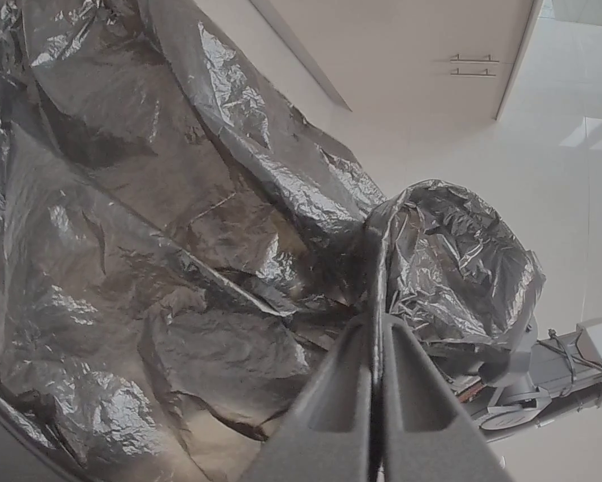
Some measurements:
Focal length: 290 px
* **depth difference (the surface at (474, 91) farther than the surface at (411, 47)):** 141 millimetres
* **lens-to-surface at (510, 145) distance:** 933 millimetres
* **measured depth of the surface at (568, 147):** 812 millimetres
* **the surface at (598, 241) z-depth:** 765 millimetres
